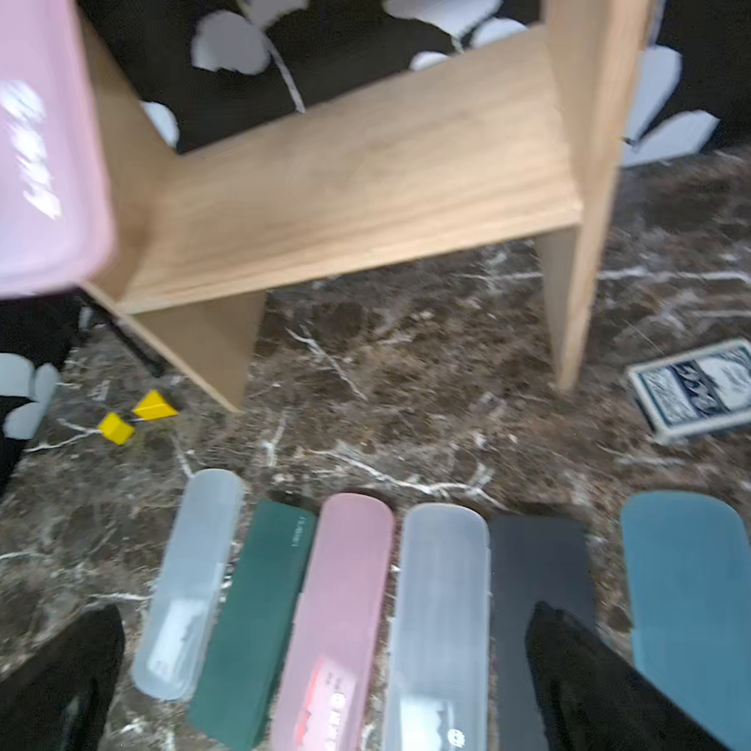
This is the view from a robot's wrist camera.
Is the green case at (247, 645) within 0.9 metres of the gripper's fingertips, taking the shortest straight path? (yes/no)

yes

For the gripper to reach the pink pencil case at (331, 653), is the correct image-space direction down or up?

down

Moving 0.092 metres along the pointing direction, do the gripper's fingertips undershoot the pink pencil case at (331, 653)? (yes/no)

yes

